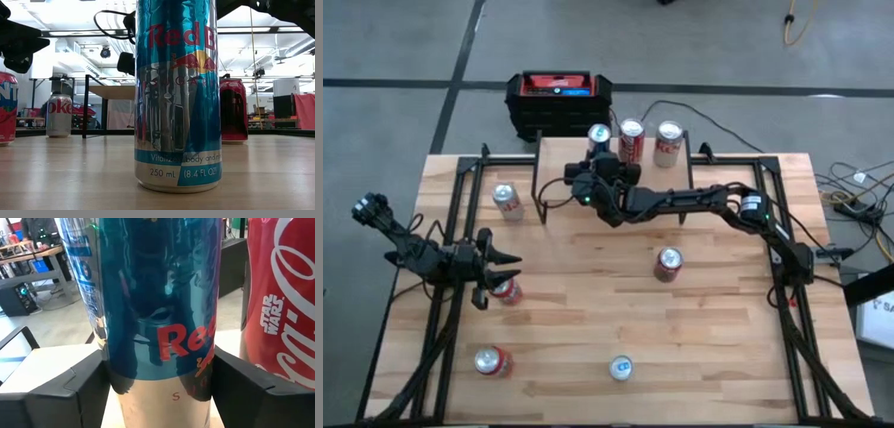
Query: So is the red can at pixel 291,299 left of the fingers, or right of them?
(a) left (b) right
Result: b
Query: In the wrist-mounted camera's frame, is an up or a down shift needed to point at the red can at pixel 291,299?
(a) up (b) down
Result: a
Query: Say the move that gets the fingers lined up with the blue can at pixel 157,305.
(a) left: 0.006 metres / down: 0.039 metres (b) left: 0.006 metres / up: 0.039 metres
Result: b
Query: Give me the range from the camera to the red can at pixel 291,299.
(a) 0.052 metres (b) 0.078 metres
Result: b
